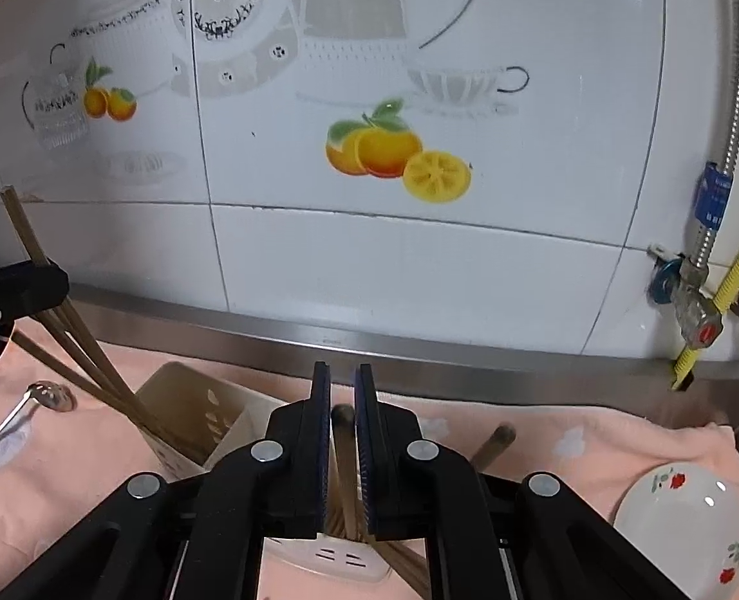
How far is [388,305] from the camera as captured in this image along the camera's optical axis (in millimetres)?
325

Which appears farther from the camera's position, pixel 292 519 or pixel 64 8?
pixel 64 8

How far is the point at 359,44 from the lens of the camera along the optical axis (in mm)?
211

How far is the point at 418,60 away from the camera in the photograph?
212 mm

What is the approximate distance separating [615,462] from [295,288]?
1.195ft

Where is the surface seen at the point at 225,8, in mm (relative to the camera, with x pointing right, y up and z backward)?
(-94, 197, -201)

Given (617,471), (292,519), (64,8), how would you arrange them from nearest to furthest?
(292,519), (64,8), (617,471)

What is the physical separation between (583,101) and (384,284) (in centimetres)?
20.3

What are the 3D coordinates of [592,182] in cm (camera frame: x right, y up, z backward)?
(15.8, 7.9, -23.7)

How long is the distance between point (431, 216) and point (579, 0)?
0.187 meters

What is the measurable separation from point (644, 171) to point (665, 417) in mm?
259

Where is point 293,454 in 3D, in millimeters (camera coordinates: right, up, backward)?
(-16, -34, -81)

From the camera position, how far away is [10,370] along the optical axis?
0.376 metres

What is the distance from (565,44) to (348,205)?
19.0cm

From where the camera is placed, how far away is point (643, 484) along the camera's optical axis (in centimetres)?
29.1

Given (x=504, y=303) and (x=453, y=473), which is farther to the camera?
(x=504, y=303)

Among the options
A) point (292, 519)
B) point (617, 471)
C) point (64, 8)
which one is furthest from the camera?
point (617, 471)

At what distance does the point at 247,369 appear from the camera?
0.355 meters

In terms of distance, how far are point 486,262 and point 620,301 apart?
12.9 cm

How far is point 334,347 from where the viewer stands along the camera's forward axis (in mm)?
331

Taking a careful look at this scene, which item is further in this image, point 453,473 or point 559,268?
point 559,268

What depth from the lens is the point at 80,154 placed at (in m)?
0.279

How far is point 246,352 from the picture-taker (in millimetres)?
346
